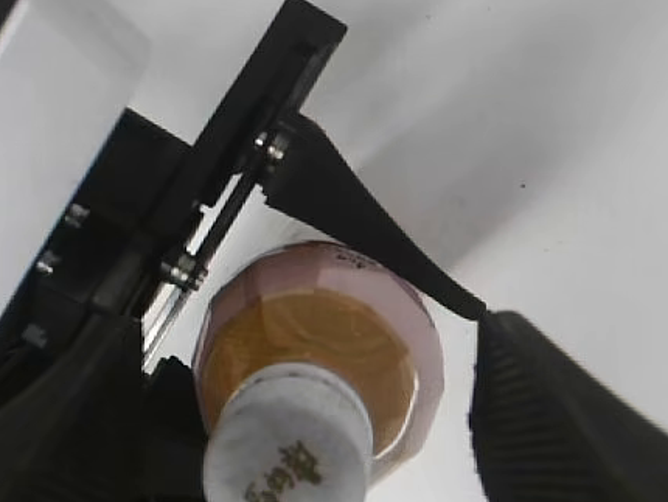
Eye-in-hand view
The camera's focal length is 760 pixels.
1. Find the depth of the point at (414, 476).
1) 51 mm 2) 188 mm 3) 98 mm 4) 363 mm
4
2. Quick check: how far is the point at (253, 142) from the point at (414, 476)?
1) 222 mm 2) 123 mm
1
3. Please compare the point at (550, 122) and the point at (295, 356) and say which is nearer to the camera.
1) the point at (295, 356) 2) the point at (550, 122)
1
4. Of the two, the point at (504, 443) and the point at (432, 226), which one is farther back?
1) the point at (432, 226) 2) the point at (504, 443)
1
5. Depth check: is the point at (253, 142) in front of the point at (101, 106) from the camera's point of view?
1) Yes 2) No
2
